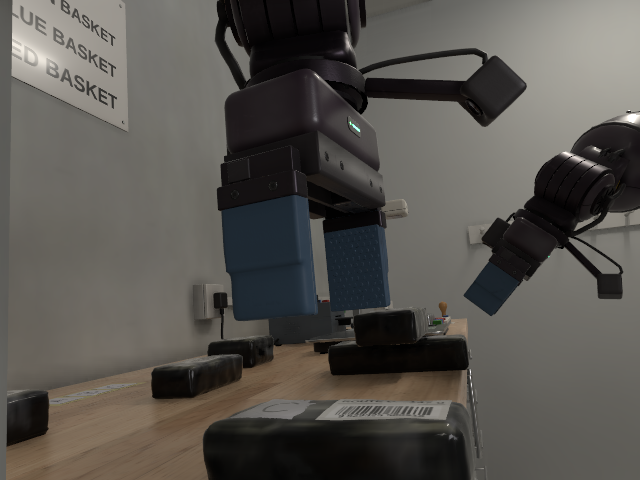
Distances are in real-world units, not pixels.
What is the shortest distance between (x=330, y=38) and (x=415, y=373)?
435mm

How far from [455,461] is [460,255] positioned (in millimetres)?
2223

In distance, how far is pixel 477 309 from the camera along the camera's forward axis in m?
2.262

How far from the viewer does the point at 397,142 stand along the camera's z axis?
8.139 feet

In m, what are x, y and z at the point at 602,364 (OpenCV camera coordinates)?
(1.269, 0.559, 2.076)

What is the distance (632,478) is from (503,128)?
167.8cm

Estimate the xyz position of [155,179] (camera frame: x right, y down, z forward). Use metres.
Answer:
(-0.373, -0.137, 1.048)

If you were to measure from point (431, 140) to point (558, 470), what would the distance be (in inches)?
65.77

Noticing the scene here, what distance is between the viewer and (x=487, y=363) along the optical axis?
2221mm

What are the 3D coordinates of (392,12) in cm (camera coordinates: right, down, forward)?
(40.4, -126.7, 257.5)

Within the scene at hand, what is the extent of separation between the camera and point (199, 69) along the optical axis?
1.304 meters

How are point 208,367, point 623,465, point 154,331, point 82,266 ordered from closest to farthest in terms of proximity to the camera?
1. point 208,367
2. point 82,266
3. point 154,331
4. point 623,465

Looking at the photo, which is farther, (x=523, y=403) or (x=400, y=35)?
(x=400, y=35)

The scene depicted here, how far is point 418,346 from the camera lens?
1.887 feet

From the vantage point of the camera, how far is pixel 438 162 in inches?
94.57

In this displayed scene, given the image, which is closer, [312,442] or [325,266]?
[312,442]

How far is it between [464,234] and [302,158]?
88.01 inches

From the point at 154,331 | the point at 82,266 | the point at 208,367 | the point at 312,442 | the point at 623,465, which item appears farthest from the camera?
the point at 623,465

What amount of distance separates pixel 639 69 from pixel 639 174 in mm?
2080

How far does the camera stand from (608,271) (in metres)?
2.110

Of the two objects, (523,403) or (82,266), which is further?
(523,403)

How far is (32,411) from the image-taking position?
393mm

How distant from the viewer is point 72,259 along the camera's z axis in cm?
79.7
